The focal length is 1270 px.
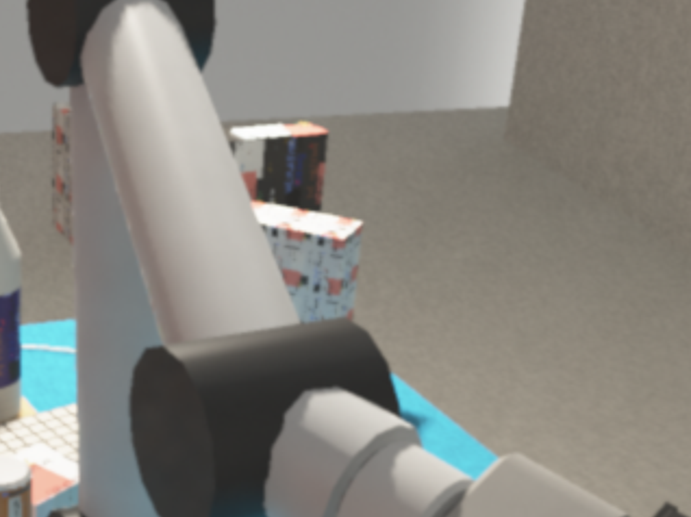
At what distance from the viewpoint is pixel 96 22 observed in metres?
0.799

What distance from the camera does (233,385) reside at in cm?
55.3

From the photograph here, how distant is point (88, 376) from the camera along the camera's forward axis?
897 mm

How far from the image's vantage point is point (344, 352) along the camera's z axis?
0.590 m

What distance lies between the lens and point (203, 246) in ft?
2.105
